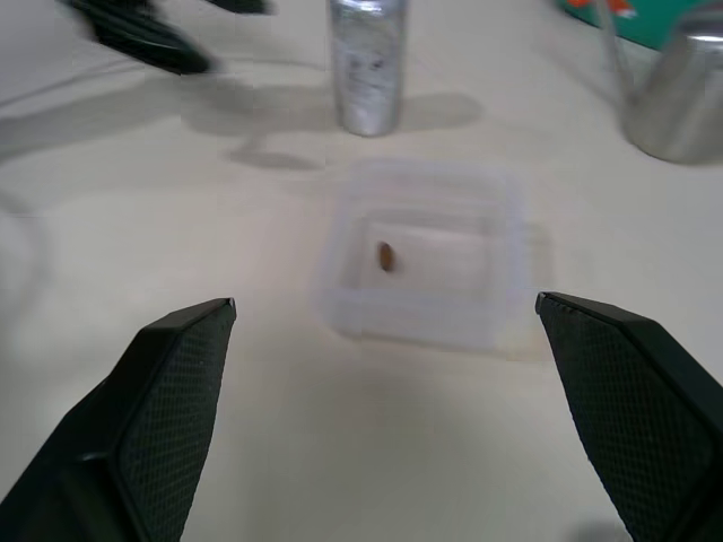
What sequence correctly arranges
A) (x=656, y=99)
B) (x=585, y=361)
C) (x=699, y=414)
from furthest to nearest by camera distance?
(x=656, y=99) → (x=585, y=361) → (x=699, y=414)

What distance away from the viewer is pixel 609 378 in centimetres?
7.5

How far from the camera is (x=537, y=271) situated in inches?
11.51

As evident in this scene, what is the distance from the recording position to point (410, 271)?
0.976 ft

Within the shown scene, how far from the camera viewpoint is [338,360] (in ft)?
0.849

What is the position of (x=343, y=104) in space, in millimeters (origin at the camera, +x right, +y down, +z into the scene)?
(-12, -138, 374)

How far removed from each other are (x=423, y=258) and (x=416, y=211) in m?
0.044

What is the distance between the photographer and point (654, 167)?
353 millimetres

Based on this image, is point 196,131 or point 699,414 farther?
point 196,131

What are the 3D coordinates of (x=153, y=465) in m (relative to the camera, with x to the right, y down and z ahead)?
(-0.029, 0.028, 0.062)

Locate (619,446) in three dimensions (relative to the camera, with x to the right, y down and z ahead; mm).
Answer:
(42, 29, 72)

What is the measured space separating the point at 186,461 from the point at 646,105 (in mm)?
434

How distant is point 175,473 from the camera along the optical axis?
0.068m

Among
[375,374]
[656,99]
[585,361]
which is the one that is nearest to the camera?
[585,361]

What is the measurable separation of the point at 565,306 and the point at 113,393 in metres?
0.084

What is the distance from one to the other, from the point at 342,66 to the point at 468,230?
159mm

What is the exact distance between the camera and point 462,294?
28.5 cm

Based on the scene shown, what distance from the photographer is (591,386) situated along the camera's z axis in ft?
0.265

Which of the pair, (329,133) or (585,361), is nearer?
(585,361)

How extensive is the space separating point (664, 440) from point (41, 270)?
36.3cm

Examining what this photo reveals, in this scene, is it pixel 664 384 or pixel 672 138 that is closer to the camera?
pixel 664 384

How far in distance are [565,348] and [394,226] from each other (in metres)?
0.235

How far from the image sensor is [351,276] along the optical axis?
297 millimetres
